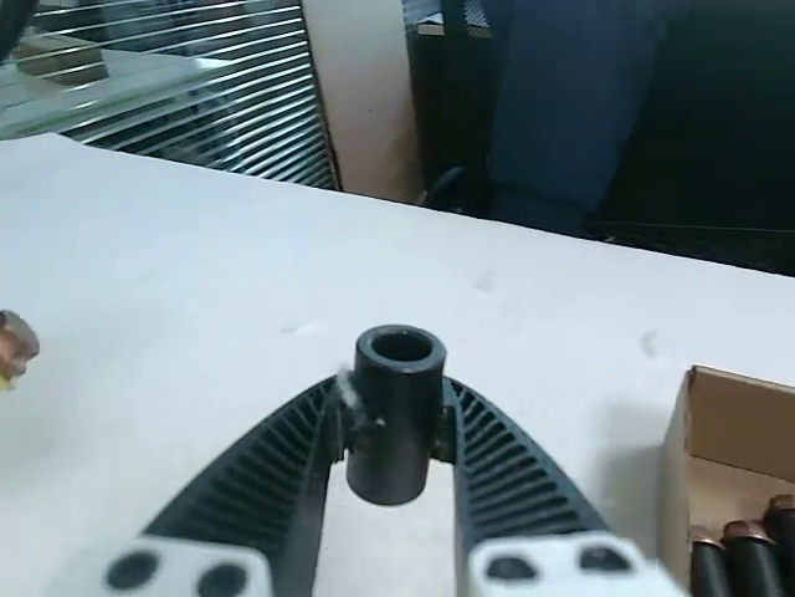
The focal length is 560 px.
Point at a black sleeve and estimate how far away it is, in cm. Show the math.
Location: (395, 423)
Opposite edges: (382, 505), (393, 325)
Apparent size = √((393 - 382)² + (505 - 325)²) = 180 px
Physical size ≈ 4.1 cm
Depth = focal length × physical size / apparent size = 560 × 4.1 / 180 = 12.8 cm
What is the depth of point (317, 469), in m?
0.11
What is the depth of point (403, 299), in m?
0.41
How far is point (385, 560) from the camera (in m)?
0.24
